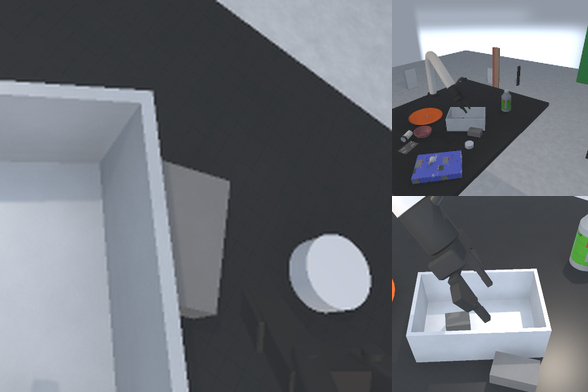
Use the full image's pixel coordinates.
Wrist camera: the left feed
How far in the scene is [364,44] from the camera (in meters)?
1.693

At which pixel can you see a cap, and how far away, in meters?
(329,273), 0.308 meters

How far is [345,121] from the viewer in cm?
37.8

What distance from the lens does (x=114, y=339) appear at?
0.836 feet

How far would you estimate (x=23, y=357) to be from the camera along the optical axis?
0.237 meters

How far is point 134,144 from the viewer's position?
224 mm

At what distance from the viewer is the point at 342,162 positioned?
1.193 ft

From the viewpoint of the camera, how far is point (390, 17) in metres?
1.794
